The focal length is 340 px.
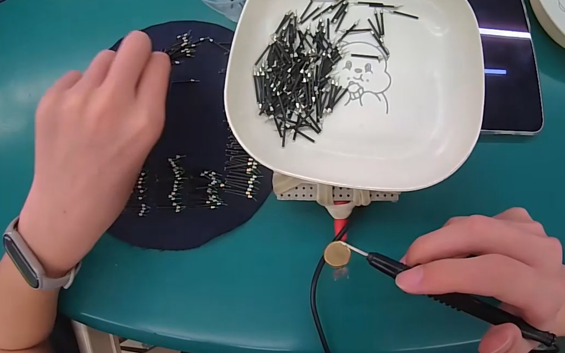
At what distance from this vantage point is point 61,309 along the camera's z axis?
9.86 inches

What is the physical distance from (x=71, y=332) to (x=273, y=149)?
22.32 inches

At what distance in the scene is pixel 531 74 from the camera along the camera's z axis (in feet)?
0.657

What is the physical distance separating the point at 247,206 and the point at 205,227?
3.5 centimetres

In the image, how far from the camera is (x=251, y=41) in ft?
0.641

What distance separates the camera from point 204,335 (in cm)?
23.4

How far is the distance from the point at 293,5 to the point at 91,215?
0.190 metres

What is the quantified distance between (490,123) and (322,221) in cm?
14.4

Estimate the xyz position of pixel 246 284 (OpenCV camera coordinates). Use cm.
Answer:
(-2.6, 7.9, 23.4)

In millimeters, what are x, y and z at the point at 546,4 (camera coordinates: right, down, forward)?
(211, -131, 176)

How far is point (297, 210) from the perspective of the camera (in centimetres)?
23.3

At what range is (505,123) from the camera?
20.6 cm

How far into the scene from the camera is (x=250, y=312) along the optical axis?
0.231 m

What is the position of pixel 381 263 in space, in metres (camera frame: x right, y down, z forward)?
(0.047, 0.042, 0.151)

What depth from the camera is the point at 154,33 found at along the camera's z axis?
25.3cm

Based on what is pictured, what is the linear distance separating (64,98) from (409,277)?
0.661 feet

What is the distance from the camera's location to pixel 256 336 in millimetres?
229
